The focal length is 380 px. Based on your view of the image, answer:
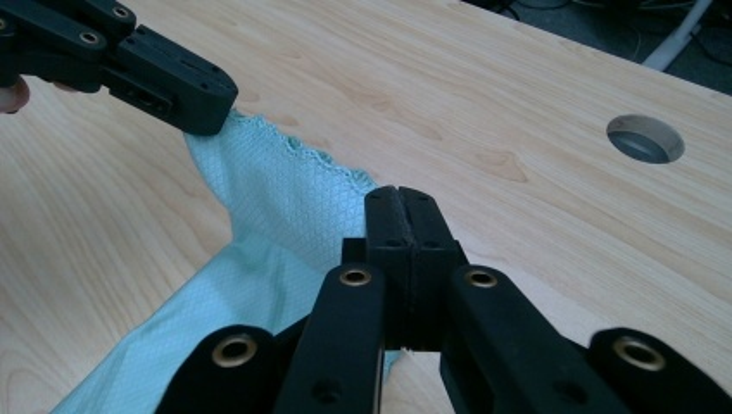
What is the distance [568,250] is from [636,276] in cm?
3.6

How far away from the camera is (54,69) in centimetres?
11.9

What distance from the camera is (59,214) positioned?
258 millimetres

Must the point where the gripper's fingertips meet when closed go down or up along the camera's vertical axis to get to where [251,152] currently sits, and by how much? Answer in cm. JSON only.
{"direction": "up", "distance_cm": 2.6}

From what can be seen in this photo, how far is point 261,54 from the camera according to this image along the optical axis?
35.6 centimetres

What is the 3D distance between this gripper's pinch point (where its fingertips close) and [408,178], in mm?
150

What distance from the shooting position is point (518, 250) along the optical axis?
22.2 centimetres

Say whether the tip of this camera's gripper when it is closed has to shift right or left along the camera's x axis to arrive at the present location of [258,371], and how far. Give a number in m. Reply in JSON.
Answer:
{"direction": "left", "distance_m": 0.024}

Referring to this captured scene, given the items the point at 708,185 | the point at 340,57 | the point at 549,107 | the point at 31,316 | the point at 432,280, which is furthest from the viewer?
the point at 340,57

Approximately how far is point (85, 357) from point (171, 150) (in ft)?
0.499

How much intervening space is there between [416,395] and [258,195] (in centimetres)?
12.3

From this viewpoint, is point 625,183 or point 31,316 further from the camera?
point 625,183

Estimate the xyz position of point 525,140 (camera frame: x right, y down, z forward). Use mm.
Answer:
(117, -48, 273)

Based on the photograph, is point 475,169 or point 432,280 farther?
point 475,169

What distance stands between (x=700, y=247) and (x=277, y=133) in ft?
0.808

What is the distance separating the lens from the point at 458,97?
0.999ft

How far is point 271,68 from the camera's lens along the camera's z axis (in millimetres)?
342

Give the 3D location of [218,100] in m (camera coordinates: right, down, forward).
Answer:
(-0.054, -0.039, 0.139)

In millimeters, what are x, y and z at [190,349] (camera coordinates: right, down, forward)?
(-93, 76, 200)

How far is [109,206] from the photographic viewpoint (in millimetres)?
260

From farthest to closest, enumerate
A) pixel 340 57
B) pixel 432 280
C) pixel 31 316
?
pixel 340 57 → pixel 31 316 → pixel 432 280

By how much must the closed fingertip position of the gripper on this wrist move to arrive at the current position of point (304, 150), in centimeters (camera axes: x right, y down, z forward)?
(-3.0, -2.6, 1.7)

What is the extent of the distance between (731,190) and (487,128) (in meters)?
0.156

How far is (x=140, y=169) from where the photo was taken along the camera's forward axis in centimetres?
27.8

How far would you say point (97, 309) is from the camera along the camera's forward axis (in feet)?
0.707

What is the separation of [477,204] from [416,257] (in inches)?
7.04
